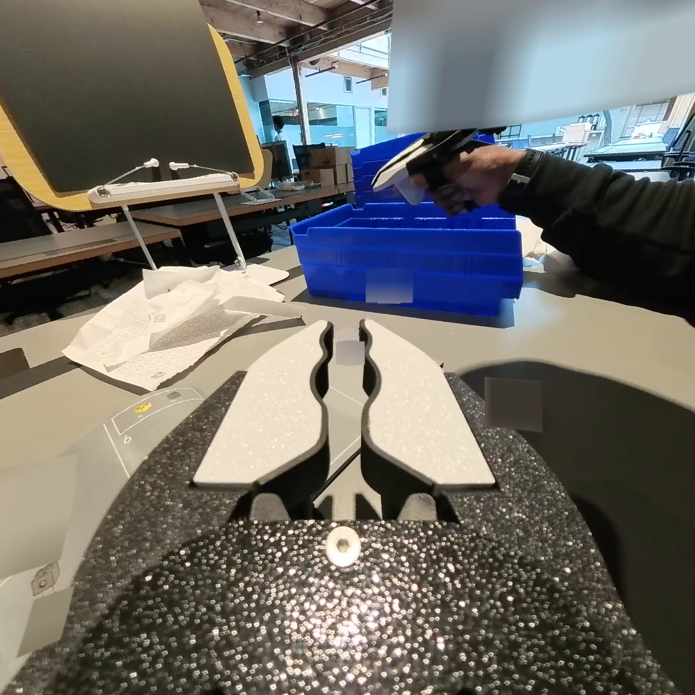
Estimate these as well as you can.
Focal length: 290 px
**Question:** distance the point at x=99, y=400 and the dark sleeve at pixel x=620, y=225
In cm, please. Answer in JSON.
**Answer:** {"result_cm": 60.9}

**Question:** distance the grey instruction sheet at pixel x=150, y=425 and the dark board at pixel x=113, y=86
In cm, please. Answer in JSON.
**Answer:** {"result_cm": 49.4}

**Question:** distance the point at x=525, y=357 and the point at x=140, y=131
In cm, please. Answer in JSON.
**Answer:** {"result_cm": 58.7}

